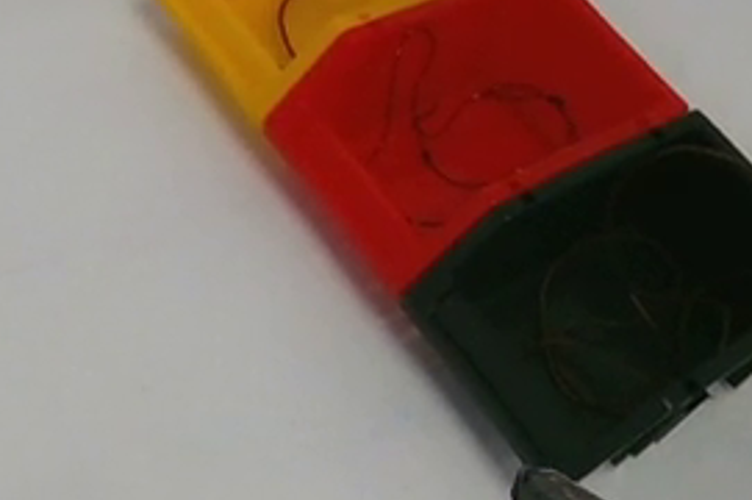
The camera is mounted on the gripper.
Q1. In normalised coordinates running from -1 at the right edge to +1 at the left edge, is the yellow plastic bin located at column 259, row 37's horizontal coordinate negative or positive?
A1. positive

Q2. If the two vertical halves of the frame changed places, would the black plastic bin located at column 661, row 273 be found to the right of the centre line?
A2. no

